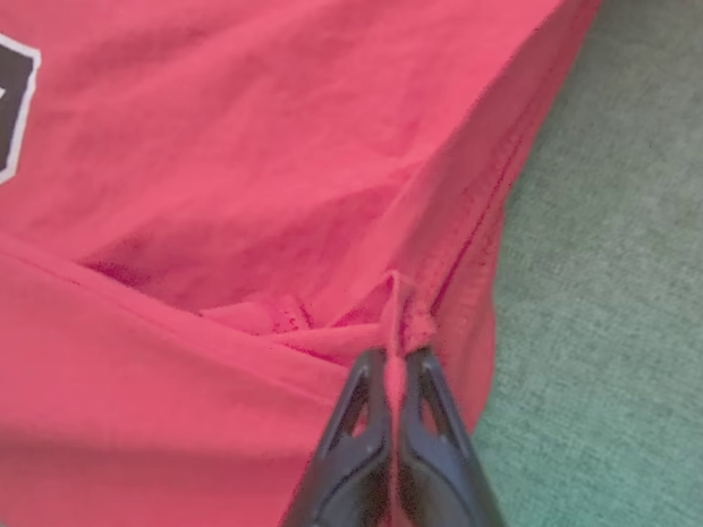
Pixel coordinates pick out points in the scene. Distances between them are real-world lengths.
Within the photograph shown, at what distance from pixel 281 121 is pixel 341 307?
4.9cm

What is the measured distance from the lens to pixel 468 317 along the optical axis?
4.70 inches

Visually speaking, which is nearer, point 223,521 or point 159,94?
point 223,521

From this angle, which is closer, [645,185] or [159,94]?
[645,185]

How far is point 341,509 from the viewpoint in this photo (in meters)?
0.068

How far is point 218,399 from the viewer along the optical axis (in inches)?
4.62

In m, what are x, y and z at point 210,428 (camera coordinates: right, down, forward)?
(-0.030, 0.035, 0.116)

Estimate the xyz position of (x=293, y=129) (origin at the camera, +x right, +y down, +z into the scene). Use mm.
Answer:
(-14, -31, 138)

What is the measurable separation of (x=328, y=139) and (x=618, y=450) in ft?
0.312

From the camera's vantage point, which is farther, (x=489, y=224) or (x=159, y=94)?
(x=159, y=94)

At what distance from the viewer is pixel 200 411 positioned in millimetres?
118

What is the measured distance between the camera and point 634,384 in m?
0.114

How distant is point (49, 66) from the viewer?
0.501 ft

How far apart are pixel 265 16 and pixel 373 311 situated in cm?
8.1

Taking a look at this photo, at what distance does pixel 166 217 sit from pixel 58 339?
3.7 centimetres

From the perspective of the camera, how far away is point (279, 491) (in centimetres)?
11.5

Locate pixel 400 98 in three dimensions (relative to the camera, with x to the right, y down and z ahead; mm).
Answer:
(12, -38, 134)

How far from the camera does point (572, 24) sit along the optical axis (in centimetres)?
12.8

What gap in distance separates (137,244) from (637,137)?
4.65 inches

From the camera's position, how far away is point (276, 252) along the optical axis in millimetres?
130

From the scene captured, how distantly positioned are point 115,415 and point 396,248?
0.072 metres
